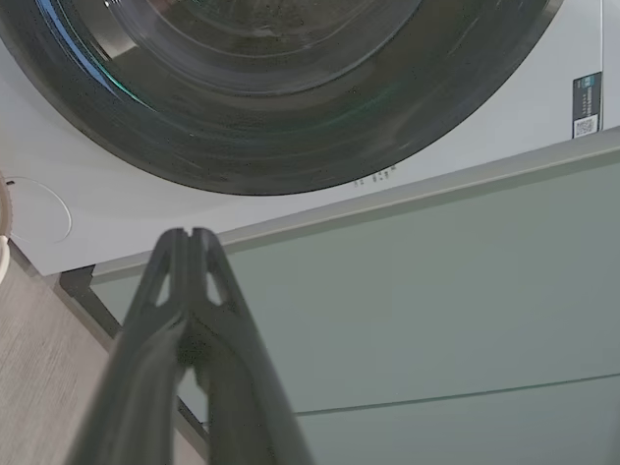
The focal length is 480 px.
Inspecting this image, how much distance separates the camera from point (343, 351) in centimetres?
75.7

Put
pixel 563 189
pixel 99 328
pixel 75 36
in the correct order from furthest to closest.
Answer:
pixel 99 328 > pixel 563 189 > pixel 75 36

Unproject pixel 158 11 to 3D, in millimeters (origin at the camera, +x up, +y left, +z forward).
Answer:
(209, 139, 422)

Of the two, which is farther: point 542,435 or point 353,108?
point 542,435

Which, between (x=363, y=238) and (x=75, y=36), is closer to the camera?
(x=75, y=36)

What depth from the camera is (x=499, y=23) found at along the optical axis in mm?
411

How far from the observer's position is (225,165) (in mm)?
475

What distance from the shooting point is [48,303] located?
0.688 m

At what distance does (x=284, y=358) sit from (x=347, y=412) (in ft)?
0.614

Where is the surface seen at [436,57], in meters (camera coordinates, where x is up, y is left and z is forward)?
(0.149, -0.106, 0.428)

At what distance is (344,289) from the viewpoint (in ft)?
2.172

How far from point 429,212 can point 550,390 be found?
413 mm

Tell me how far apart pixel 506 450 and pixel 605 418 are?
170mm

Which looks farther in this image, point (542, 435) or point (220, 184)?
point (542, 435)

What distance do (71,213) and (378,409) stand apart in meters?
0.596

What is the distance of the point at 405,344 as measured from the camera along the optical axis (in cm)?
74.3

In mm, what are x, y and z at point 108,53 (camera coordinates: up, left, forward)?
(163, 181, 404)

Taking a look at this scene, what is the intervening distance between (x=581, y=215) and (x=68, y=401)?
71.2 centimetres

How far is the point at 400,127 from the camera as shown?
0.459 metres

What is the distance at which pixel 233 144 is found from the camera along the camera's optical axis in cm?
46.5

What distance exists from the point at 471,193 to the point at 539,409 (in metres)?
0.466

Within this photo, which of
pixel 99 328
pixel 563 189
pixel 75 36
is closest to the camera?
pixel 75 36

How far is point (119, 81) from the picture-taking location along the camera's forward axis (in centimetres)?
41.8
